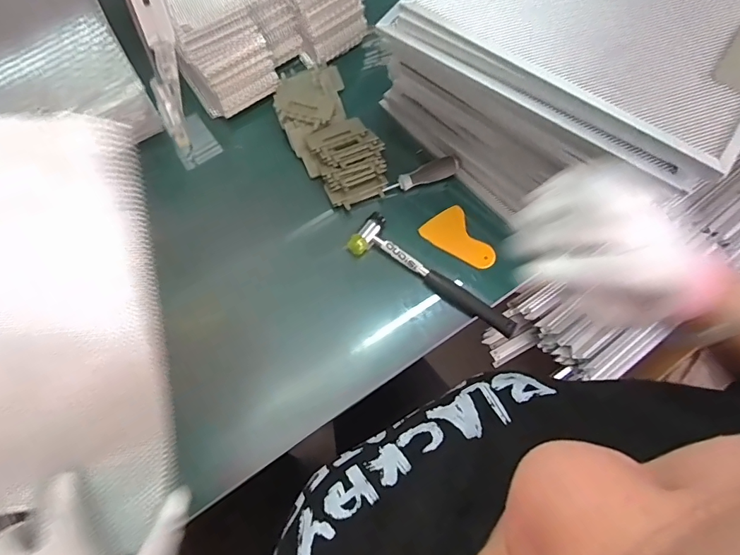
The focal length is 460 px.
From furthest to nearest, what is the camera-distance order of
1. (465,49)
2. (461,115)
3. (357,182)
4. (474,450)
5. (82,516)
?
(357,182) → (461,115) → (465,49) → (82,516) → (474,450)

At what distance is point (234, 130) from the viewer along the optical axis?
714mm

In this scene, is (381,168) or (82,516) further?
(381,168)

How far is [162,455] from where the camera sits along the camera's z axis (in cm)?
37.5

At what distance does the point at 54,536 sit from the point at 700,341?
48.9cm

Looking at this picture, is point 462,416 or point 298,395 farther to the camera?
point 298,395

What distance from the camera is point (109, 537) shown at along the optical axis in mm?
319

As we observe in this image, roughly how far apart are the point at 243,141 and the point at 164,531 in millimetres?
559

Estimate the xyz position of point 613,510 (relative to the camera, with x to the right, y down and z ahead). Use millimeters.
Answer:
(43, 41, 81)

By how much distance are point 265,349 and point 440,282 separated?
1.099 feet

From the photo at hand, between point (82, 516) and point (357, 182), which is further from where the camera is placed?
point (357, 182)

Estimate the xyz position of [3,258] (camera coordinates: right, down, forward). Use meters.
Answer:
(-0.456, -0.024, 0.568)

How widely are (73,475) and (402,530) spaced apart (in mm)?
265

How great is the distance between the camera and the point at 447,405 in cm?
32.7

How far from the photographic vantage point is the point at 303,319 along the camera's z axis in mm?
778

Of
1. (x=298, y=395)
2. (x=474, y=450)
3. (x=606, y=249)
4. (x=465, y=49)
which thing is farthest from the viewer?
(x=298, y=395)

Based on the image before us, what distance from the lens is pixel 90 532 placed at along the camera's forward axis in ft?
1.047

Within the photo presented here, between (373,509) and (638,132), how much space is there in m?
0.384

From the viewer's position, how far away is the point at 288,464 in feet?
2.840

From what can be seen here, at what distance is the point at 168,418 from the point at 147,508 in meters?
0.068

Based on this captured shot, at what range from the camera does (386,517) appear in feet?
0.865

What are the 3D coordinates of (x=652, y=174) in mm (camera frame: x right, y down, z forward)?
(259, -94, 419)

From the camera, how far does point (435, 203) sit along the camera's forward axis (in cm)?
77.1
